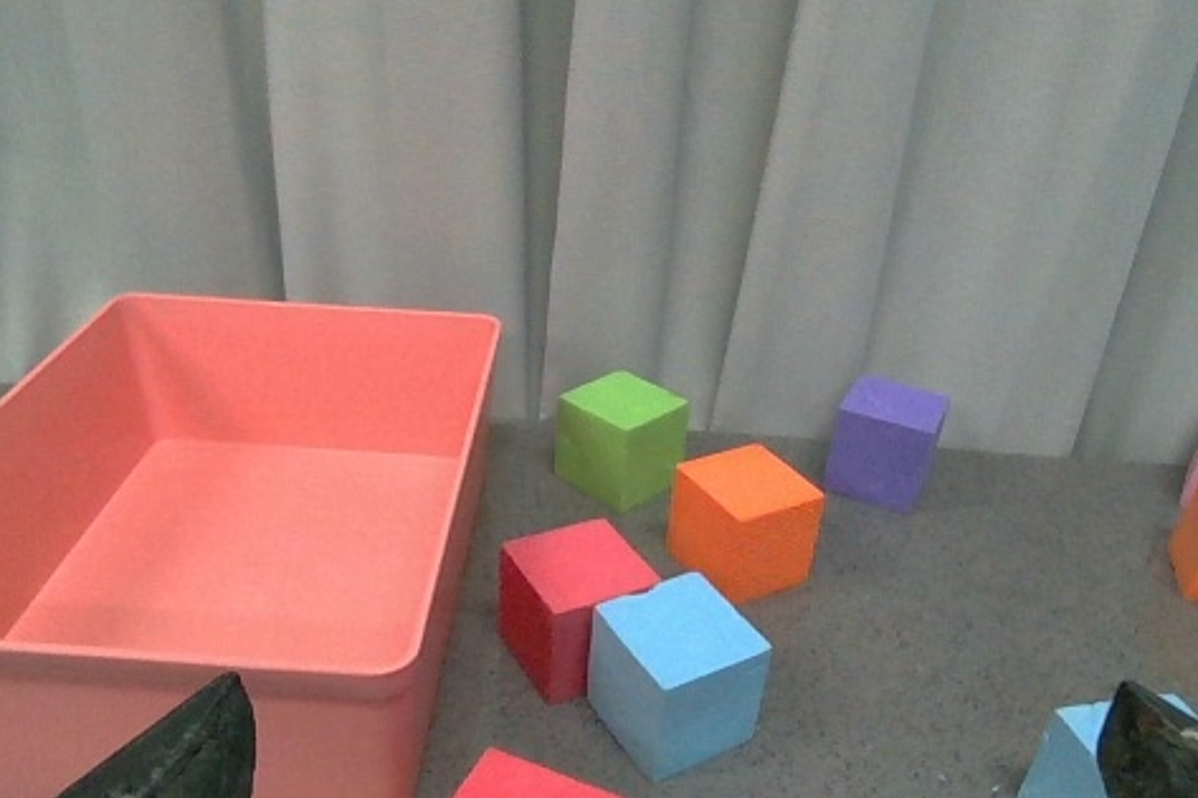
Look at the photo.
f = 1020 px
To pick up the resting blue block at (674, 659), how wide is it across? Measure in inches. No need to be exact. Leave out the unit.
3

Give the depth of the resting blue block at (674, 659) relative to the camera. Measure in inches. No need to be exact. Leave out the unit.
17

